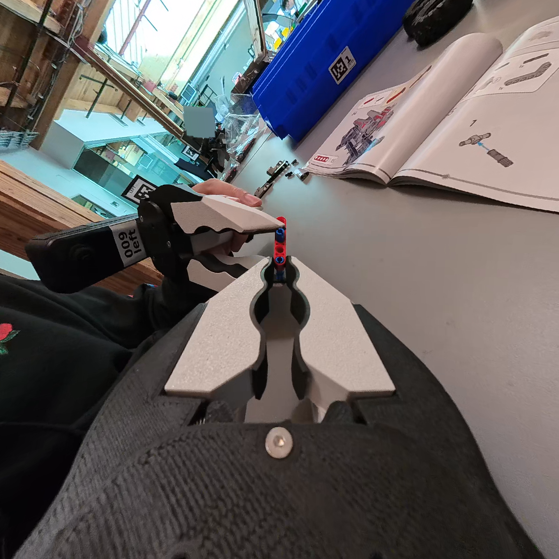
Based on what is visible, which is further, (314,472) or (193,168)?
(193,168)

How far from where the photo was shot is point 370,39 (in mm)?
378

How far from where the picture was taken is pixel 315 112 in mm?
429

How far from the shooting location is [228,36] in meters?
4.69

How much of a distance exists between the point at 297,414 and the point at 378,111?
33.0 centimetres

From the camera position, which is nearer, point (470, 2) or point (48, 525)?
point (48, 525)

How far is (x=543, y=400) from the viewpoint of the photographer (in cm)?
8.3

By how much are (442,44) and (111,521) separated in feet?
1.39

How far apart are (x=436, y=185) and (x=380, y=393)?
0.15m

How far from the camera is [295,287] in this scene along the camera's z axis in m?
0.10

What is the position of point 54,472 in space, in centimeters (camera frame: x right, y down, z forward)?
(-17.9, 15.4, 18.7)

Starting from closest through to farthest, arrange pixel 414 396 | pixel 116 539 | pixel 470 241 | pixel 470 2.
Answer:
pixel 116 539 → pixel 414 396 → pixel 470 241 → pixel 470 2

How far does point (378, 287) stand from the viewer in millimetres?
157

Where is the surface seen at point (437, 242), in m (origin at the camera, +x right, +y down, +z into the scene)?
(0.096, -0.022, 0.143)

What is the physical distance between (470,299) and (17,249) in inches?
41.40

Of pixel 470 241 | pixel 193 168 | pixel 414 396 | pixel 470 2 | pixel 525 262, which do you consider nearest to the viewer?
pixel 414 396

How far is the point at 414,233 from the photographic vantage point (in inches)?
6.22

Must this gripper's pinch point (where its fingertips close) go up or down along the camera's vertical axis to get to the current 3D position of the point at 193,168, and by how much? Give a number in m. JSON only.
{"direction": "up", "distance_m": 1.367}

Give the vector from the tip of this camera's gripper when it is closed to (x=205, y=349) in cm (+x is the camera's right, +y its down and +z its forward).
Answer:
(-2.4, 3.7, -7.8)

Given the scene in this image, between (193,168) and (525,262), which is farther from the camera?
(193,168)

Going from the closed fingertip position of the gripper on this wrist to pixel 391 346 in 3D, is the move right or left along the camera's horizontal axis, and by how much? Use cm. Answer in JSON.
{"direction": "right", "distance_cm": 3.6}

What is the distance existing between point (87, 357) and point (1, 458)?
89 millimetres

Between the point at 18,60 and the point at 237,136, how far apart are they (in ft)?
17.11

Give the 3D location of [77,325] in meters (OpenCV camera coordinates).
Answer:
(-0.231, 0.052, 0.269)

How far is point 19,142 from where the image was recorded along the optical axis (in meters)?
3.67

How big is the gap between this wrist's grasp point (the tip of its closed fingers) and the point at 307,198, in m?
0.18

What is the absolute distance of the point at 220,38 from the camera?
472.7cm
